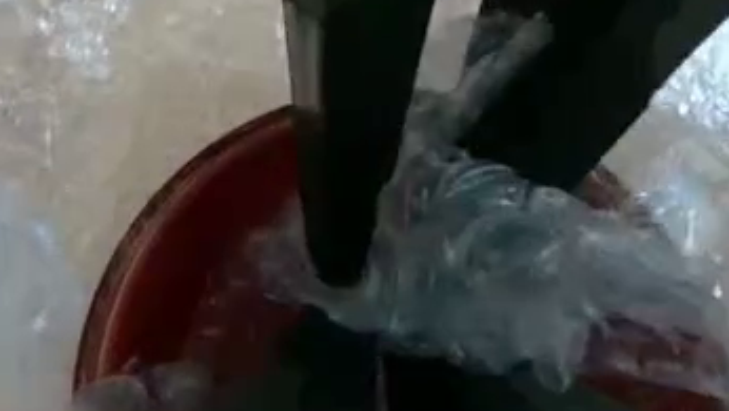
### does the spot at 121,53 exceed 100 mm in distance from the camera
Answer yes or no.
yes

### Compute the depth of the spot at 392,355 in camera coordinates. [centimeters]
8.6 cm

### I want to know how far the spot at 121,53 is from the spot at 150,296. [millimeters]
119 mm

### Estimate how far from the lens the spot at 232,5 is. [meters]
0.212 m

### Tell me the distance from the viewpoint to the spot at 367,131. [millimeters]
67 mm

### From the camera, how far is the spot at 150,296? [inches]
4.1 in

